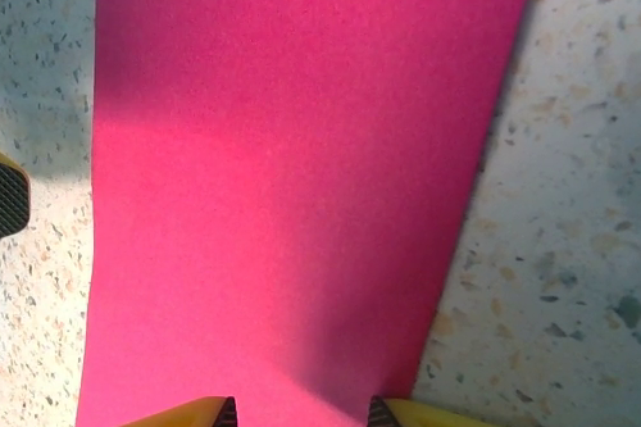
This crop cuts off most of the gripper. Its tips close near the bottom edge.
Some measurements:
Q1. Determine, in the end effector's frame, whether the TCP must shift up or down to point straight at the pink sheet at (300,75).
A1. up

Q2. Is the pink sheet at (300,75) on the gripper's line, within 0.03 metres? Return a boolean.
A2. False

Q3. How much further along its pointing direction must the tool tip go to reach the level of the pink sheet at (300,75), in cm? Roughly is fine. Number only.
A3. 3

